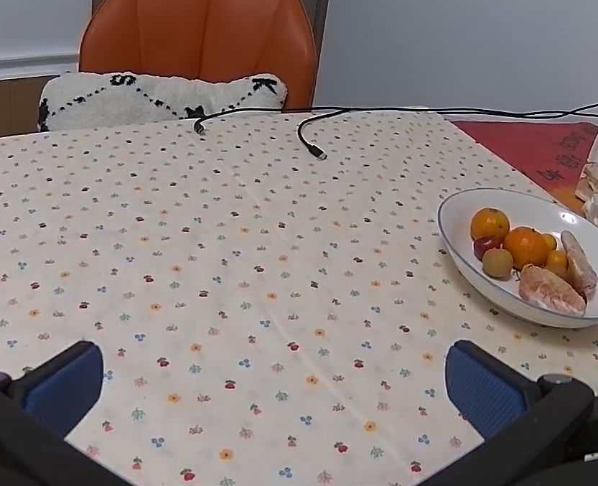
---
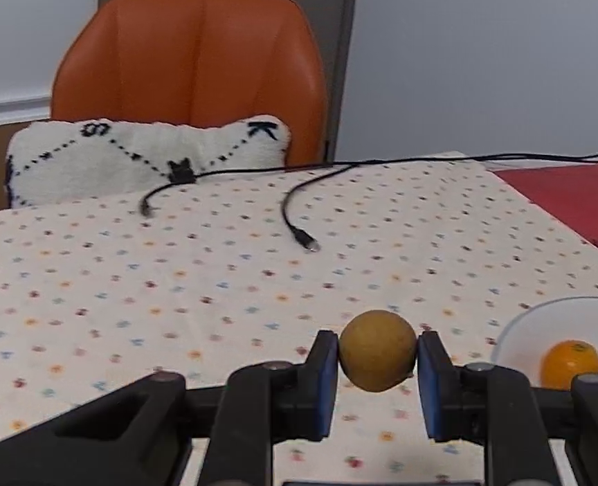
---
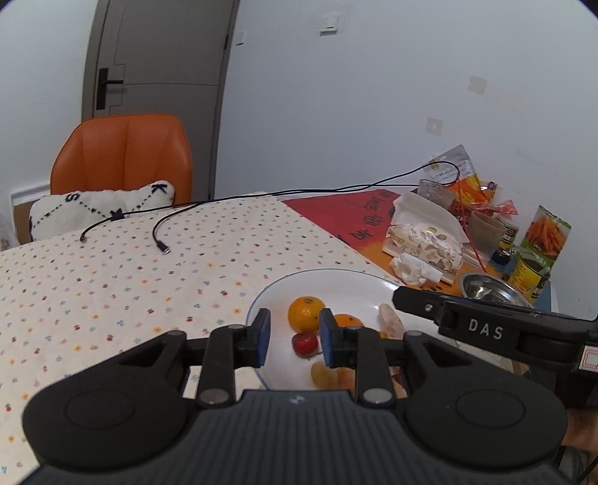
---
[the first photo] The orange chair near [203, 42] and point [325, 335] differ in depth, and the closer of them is point [325, 335].
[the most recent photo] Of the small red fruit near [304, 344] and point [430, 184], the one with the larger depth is point [430, 184].
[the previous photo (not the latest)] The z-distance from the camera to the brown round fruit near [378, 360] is one hundred forty-three millimetres.
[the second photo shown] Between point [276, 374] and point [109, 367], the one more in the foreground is point [276, 374].
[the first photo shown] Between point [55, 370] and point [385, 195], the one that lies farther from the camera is point [385, 195].
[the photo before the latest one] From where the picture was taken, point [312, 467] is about two hundred forty-five millimetres away.
